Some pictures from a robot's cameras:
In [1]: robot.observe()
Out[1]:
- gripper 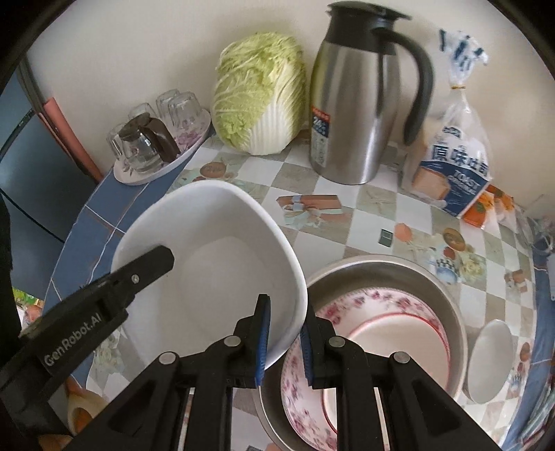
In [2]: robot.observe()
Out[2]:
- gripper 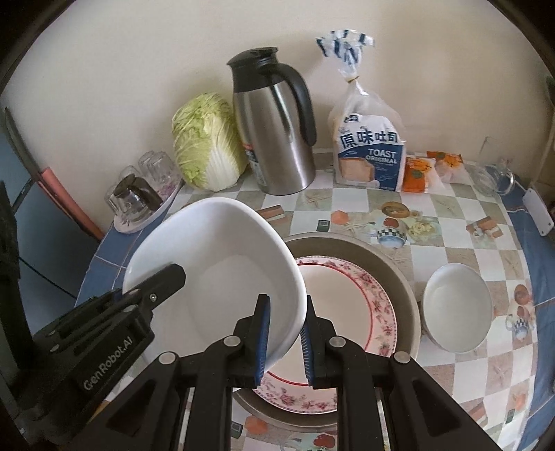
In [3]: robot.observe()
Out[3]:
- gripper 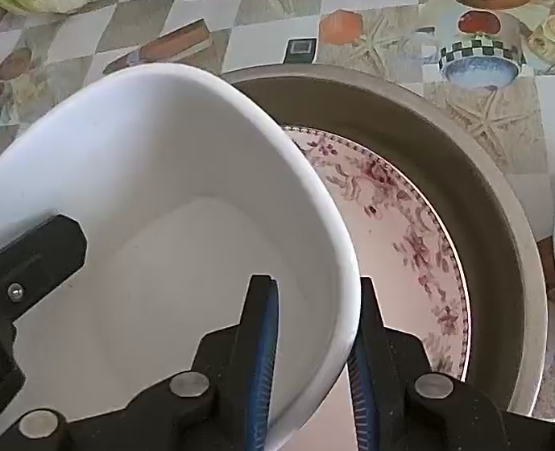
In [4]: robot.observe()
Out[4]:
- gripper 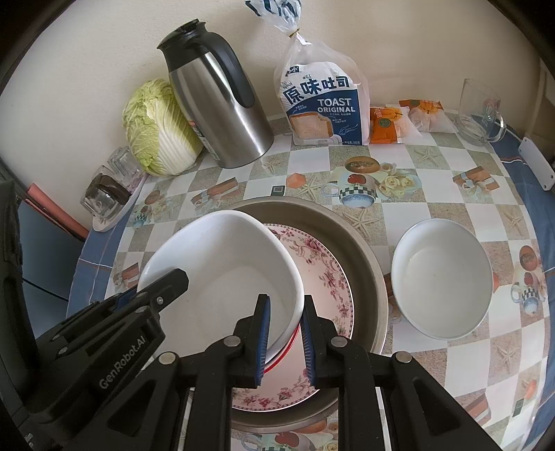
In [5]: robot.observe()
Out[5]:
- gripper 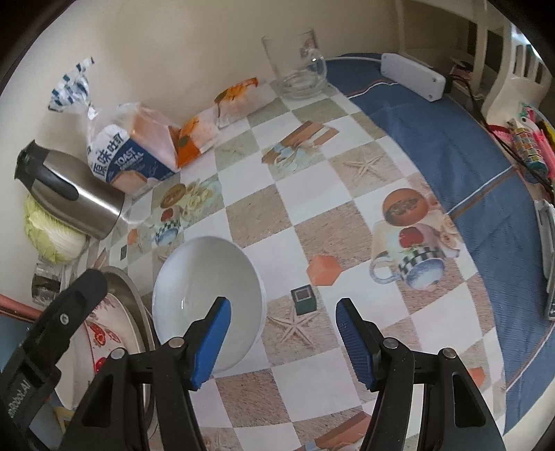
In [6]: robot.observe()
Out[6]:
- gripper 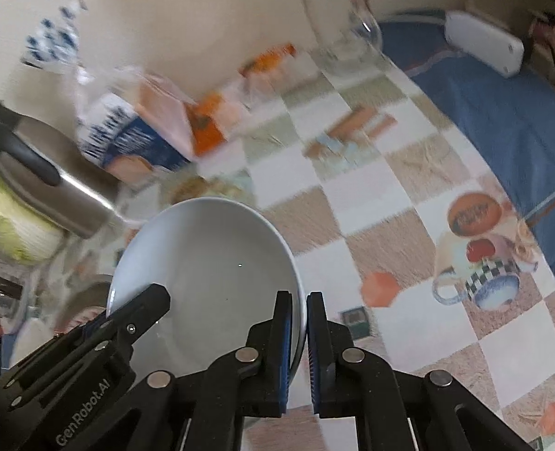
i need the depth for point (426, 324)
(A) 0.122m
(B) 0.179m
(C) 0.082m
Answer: B
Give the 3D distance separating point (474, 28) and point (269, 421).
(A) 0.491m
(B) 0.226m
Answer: A
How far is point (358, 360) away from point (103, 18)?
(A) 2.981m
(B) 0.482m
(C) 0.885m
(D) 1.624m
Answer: B
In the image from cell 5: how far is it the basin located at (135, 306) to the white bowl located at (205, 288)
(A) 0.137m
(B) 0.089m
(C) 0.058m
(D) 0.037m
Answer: B
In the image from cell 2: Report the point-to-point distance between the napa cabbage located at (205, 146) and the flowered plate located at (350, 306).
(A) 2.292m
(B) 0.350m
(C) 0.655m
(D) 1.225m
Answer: B
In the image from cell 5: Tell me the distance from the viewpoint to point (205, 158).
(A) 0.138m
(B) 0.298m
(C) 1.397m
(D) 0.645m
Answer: B
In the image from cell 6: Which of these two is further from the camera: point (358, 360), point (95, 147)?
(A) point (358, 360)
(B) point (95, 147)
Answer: B
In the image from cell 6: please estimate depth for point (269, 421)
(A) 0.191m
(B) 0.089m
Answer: A
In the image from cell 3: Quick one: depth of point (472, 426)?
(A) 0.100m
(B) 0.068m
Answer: B
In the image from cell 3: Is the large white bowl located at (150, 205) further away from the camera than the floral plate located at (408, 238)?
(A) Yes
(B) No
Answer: B
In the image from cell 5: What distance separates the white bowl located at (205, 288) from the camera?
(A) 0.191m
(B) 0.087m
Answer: A
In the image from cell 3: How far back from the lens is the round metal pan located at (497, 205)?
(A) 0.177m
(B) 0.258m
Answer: A
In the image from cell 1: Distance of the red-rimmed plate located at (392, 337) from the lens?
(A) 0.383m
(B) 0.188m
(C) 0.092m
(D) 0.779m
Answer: B
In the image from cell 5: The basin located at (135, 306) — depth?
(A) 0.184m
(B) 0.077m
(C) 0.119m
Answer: A
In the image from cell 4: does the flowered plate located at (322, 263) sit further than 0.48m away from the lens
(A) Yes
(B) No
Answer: B
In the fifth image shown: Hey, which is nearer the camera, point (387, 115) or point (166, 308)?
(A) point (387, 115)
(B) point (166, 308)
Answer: B
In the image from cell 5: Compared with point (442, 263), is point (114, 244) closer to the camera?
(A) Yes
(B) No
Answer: B
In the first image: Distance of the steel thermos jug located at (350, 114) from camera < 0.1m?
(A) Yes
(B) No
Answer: B
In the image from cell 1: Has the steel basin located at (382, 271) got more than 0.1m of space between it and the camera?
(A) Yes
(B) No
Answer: A
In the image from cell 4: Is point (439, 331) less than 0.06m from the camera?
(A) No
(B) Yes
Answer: A
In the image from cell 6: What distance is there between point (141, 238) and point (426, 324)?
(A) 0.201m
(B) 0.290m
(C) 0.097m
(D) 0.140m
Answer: A
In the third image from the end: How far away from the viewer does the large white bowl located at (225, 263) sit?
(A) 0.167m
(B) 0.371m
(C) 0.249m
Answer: A
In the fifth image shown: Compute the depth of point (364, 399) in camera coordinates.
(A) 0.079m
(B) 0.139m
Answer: B
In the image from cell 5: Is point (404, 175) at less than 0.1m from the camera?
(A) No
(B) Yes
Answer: A
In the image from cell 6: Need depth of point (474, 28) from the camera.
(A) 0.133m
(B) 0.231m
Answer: B
